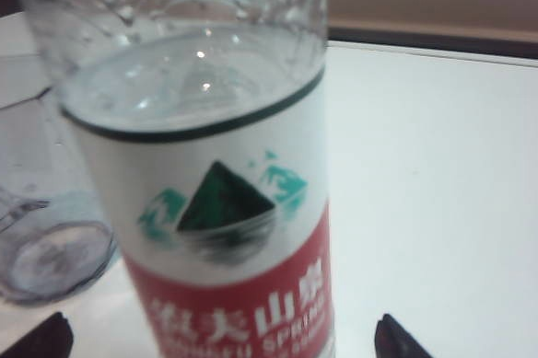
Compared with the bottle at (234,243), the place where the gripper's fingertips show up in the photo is lower.
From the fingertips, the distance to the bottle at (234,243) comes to 2 cm.
